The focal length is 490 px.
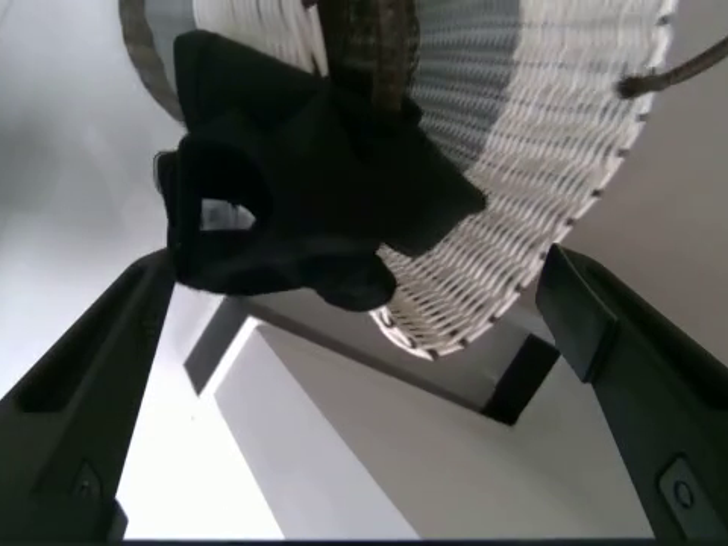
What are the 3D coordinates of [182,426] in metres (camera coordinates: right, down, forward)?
(-0.287, 0.244, 0.754)

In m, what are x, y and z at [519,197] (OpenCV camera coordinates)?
(0.138, -0.067, 0.452)

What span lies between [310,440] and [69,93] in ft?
1.633

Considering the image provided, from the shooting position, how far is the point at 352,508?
0.453 m

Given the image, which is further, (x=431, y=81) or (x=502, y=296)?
(x=431, y=81)

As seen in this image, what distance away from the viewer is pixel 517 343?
3.956 ft

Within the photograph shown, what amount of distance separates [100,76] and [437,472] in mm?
619

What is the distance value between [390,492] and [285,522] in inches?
5.36

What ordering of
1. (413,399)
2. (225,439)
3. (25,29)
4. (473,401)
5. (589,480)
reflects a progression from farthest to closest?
(473,401) > (589,480) > (413,399) > (225,439) > (25,29)

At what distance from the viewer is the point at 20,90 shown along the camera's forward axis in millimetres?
533

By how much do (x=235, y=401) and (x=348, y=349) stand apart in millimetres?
310

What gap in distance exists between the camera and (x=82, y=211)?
616mm

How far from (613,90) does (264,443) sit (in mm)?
508

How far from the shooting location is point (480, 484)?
62.2 centimetres

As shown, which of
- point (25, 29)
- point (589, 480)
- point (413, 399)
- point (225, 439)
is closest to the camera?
point (25, 29)

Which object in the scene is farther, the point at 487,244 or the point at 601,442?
the point at 601,442

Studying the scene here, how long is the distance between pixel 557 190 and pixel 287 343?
437 mm

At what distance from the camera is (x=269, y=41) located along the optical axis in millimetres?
251

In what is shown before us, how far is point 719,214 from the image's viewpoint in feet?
2.906

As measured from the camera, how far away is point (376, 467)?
1.576 feet

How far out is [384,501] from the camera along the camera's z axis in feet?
1.422

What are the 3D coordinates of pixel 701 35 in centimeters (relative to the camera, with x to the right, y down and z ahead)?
(63.4, -44.8, 97.5)

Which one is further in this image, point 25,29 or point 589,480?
point 589,480
